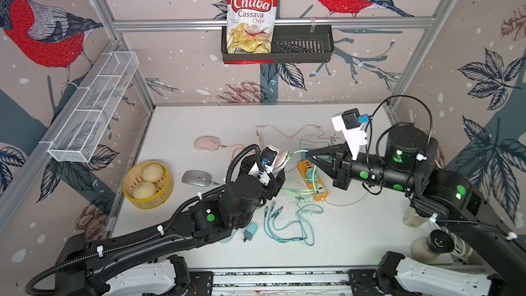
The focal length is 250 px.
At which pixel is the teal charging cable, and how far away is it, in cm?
(294, 231), 85.1 cm
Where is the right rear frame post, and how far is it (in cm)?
(403, 78), 114.3 cm
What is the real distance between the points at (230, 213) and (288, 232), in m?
0.420
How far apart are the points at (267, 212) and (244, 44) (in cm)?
59.5
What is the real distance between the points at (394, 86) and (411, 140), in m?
0.915
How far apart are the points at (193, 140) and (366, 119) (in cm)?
80.2
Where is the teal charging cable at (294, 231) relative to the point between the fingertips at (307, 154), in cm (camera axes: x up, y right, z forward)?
-29.4, 1.3, 29.3
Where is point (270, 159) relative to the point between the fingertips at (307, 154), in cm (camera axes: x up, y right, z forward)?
-1.1, -8.1, 0.1
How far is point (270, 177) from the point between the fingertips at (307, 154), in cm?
9.5
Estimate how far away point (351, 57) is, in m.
1.100
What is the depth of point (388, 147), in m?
0.424
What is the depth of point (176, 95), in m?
1.236
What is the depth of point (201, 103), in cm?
127.5
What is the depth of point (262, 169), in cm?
55.0
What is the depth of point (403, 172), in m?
0.428
